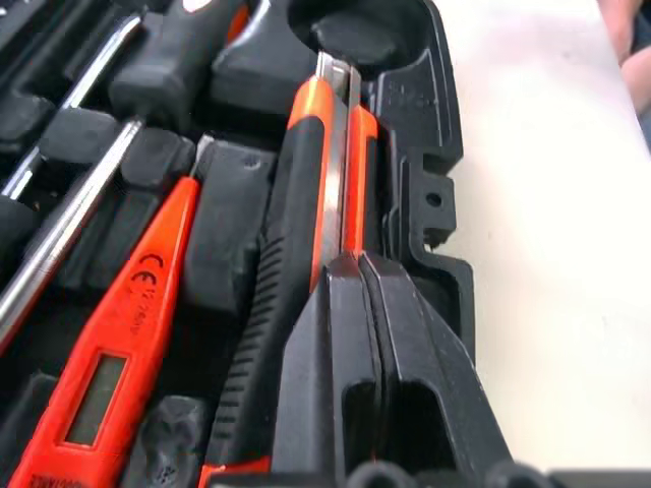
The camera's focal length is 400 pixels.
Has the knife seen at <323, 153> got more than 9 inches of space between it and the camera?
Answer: no
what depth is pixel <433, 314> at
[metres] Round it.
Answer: about 0.07 metres
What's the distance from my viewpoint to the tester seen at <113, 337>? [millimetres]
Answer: about 86 millimetres
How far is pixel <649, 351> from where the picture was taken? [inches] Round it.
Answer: about 5 inches
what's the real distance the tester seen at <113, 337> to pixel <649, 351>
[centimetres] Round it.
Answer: about 16 centimetres
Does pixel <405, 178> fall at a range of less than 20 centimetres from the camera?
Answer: yes
